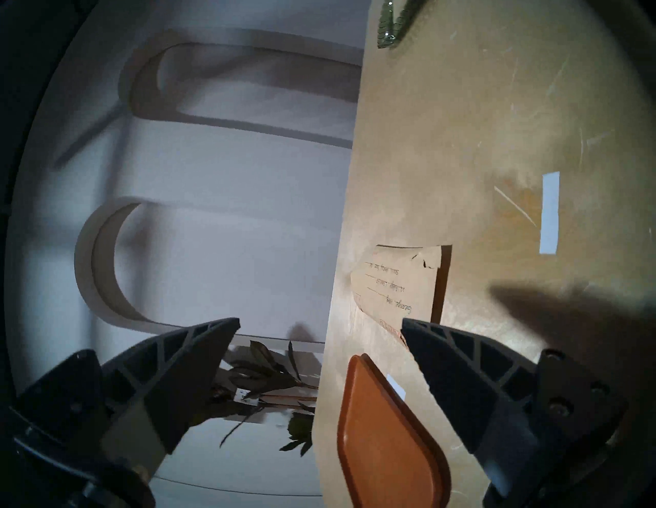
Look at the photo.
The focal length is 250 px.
**What distance is the spot at (160,57) from the camera at?**
1.54m.

**Could you estimate how far the spot at (514,362) is from the camera?**
0.06m.

**Farther one, the spot at (104,330) or the spot at (203,461)?**
The spot at (203,461).

**How far away does the spot at (150,333) sit from the point where this was shot?**
1.34m.

**Please report the distance between the lens and the spot at (276,294).**
1.64m.

**is the camera less than 4m away from the spot at (272,149)**
Yes.

**Q: distance between the spot at (104,330) and the spot at (203,461)?**
1.14m.

**Judging from the image, how far is the spot at (514,362) from the spot at (150,333)?**
1.73m.

